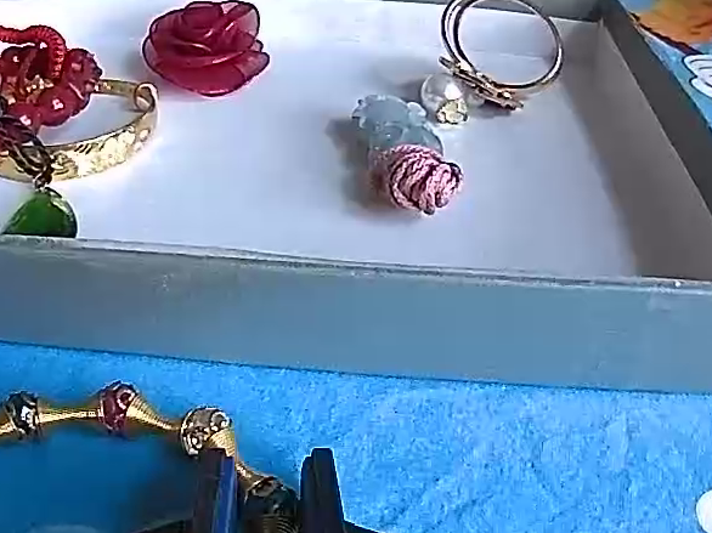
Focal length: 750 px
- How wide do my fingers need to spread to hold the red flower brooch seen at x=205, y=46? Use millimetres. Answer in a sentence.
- For the red flower brooch seen at x=205, y=46, the width is 38 mm.
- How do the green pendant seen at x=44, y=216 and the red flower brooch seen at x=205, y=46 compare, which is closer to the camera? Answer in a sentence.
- Of the two, the green pendant seen at x=44, y=216 and the red flower brooch seen at x=205, y=46, the one nearest the camera is the green pendant.
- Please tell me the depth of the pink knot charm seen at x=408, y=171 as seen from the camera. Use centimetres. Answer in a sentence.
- The estimated depth of the pink knot charm seen at x=408, y=171 from the camera is 18.1 cm.
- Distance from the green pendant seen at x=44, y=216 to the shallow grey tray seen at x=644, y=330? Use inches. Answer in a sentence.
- The shallow grey tray seen at x=644, y=330 and the green pendant seen at x=44, y=216 sit about 5.6 in from each other.
